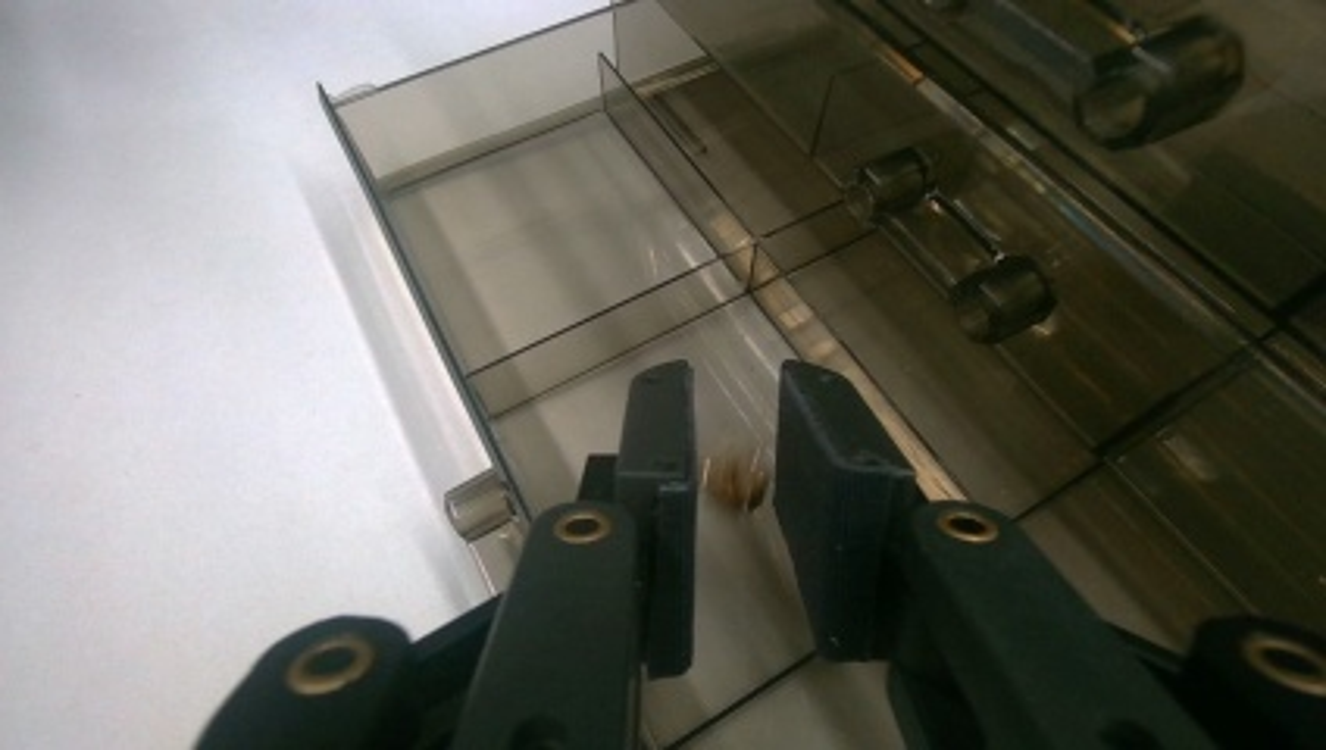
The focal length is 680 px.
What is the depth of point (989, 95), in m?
0.089
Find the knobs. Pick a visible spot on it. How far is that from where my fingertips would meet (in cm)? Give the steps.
Where the fingertips would meet: at (716, 414), depth ≈ 11.2 cm
Knobs: at (1002, 295), depth ≈ 9.5 cm
Forward = object depth - fingertip depth = 9.5 - 11.2 = -1.7 cm
Right of the fingertips ≈ 3.9 cm
Down from the fingertips ≈ -1.8 cm
Distance = √(forward² + right² + down²) = √((-1.7)² + 3.9² + (-1.8)²) = 4.6 cm
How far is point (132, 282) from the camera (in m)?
0.160
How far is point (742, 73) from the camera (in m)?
0.138
